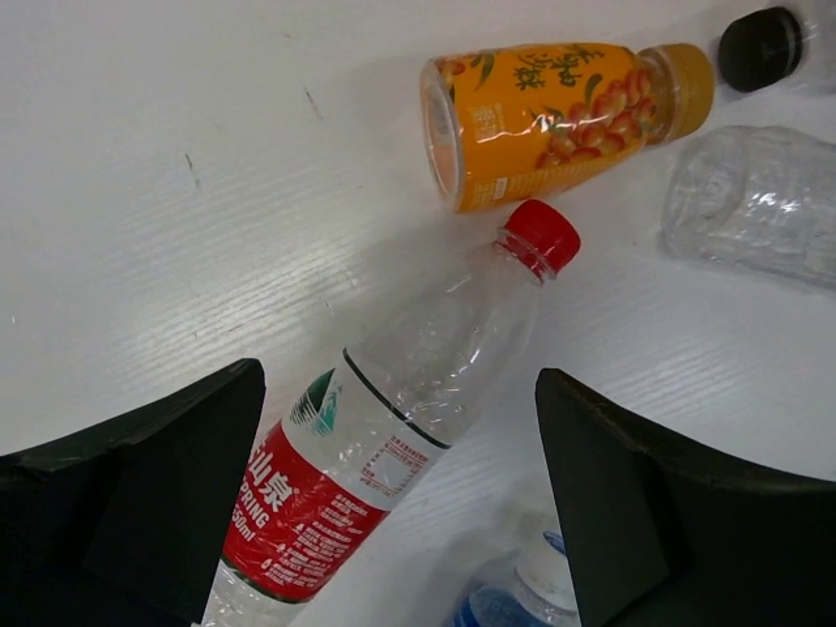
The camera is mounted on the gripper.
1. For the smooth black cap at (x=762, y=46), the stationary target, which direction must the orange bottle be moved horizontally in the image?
right
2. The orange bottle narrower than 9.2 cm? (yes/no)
Yes
